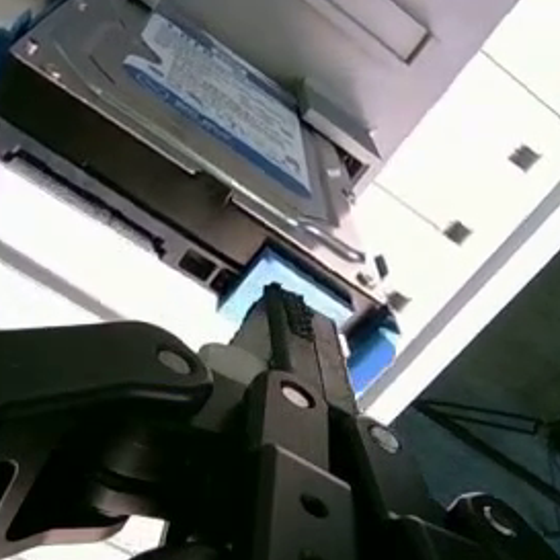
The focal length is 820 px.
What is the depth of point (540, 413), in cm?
136.0
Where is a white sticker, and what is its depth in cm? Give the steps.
Pixel: (197, 76)
Endpoints: (145, 39), (305, 153)
Size in pixels = sqrt((305 - 145)**2 + (153 - 39)**2) = 196 px
Real size ~ 5.7 cm
Distance from the camera = focal length * real size / size in pixels = 820 * 5.7 / 196 = 23.8 cm
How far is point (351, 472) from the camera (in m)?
0.12
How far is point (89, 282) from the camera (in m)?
0.36
